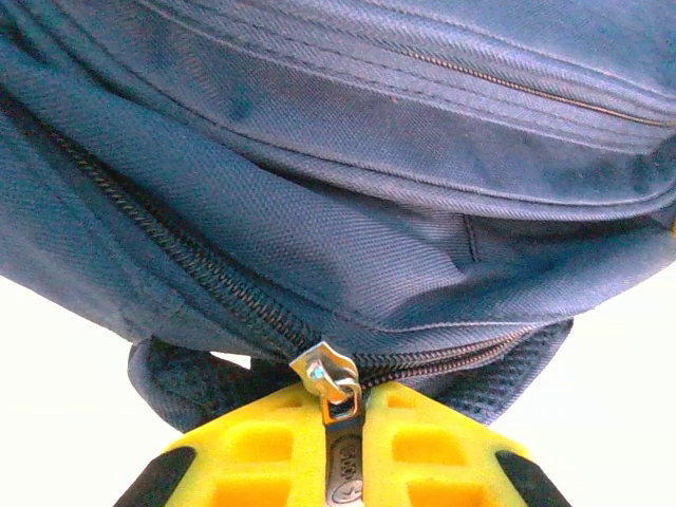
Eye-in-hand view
Which is the more distant of the spot at x=412, y=413 and the spot at x=21, y=429? -> Looks like the spot at x=21, y=429.
Distance from camera to the spot at x=381, y=158: does it exceed 7 centimeters? Write 1 for yes and 0 for no. -> 1
Estimate the true distance between the spot at x=380, y=370 and the spot at x=473, y=319. -> approx 2.6 centimeters
20 centimeters — is the spot at x=473, y=319 closer than that to the camera? Write 1 for yes and 0 for no. -> 1
The spot at x=124, y=208 — depth? -> 7.8 centimeters or so.
In this photo, does the spot at x=185, y=115 lie less than 10 centimeters from the point the shot was taken from? Write 1 for yes and 0 for no. -> 1
Give me the range from the camera to the spot at x=380, y=370. -> 8.7 centimeters from the camera.
